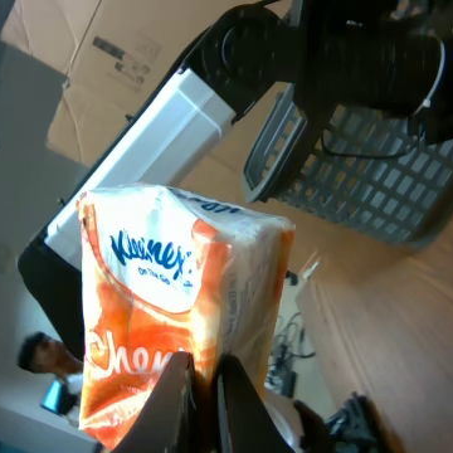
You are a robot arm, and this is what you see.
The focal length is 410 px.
Hand cam up/down from the gripper's centerline for the pack at [178, 302] = Up
the pack at [178, 302] lateral offset relative to the gripper = Left by 0.7 cm
